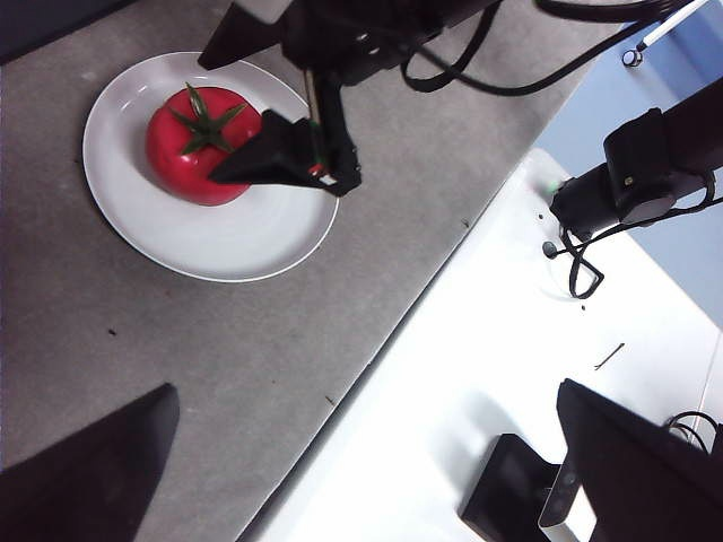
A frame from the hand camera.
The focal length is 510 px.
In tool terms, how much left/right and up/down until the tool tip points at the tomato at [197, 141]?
Move the gripper 116 mm to the left and 32 mm up.
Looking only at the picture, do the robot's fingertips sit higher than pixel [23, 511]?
Yes.
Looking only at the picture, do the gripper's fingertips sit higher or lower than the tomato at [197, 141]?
In the picture, the gripper's fingertips appear lower than the tomato at [197, 141].
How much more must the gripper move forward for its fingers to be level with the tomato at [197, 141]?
246 mm forward.
